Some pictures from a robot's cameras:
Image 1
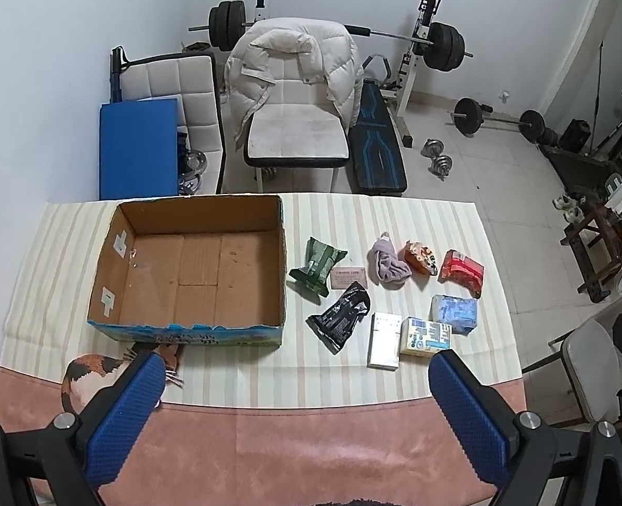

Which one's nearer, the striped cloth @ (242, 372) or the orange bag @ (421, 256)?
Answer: striped cloth
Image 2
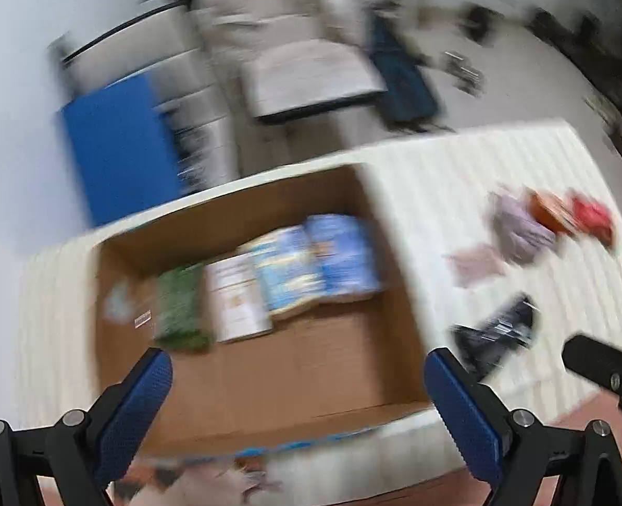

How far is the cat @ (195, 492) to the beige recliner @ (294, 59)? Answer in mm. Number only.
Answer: 1264
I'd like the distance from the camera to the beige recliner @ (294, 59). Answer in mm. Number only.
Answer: 1032
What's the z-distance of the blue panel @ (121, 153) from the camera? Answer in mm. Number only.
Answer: 719
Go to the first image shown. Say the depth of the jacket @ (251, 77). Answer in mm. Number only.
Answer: 1235
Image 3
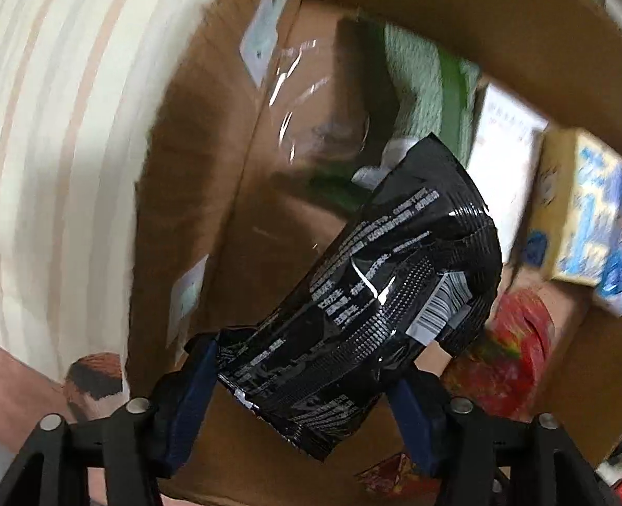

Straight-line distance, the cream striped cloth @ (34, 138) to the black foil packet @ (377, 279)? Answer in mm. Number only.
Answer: 230
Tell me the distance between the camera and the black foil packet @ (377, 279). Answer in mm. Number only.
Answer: 85
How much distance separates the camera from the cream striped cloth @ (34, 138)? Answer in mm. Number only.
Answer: 145
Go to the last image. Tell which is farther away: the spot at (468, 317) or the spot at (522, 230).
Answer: spot at (522, 230)
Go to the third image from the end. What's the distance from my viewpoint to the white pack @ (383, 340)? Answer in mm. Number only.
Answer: 570
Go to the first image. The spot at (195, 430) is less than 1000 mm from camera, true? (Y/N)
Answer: Y.
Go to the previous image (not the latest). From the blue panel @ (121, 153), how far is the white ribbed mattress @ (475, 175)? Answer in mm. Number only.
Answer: 827
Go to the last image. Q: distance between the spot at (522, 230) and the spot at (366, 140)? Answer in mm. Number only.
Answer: 122
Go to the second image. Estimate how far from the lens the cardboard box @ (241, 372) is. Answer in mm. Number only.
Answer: 364
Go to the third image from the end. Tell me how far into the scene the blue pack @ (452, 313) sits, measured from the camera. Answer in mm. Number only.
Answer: 585
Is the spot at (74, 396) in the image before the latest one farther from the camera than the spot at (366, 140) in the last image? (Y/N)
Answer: Y.
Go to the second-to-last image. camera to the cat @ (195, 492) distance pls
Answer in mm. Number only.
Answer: 311
